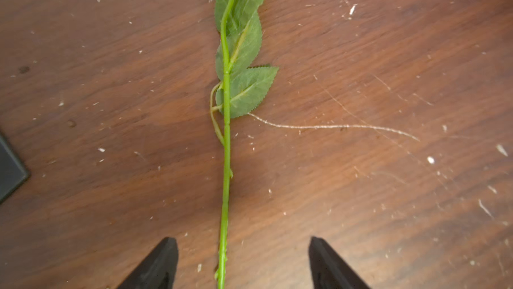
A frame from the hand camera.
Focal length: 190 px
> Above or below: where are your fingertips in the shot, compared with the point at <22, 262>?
Above
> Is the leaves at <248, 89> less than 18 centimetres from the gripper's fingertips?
Yes
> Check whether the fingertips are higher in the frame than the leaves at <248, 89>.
No
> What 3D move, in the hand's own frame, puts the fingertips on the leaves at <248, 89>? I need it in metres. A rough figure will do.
Right 0.01 metres; up 0.05 metres; forward 0.09 metres
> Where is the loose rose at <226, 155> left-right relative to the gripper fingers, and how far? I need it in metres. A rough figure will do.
Left 0.01 metres
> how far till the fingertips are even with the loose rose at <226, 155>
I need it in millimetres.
~64 millimetres
